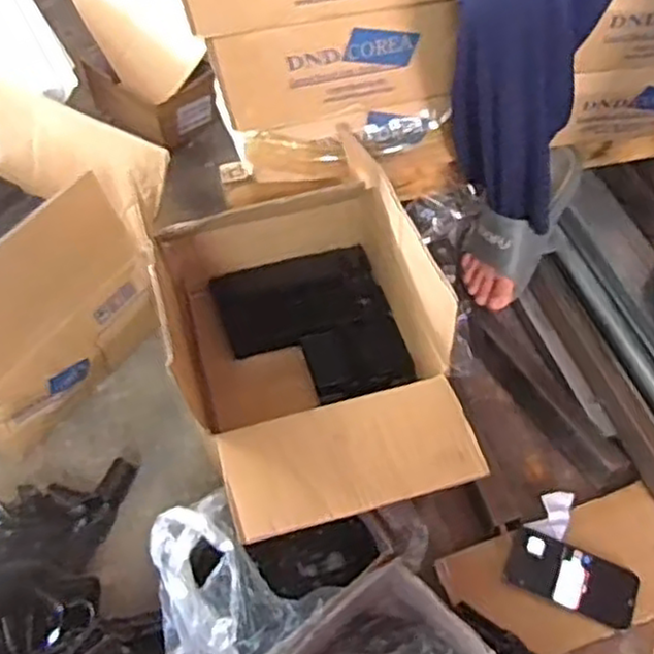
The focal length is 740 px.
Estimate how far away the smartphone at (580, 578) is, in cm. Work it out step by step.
Opposite edges: (509, 551), (635, 606)
Real span across the line of sight ≈ 15.8 cm
Apparent span = √((635 - 509)² + (606 - 551)²) = 137 px
Distance from the camera = focal length × real span / apparent span = 740 × 15.8 / 137 = 85.3 cm
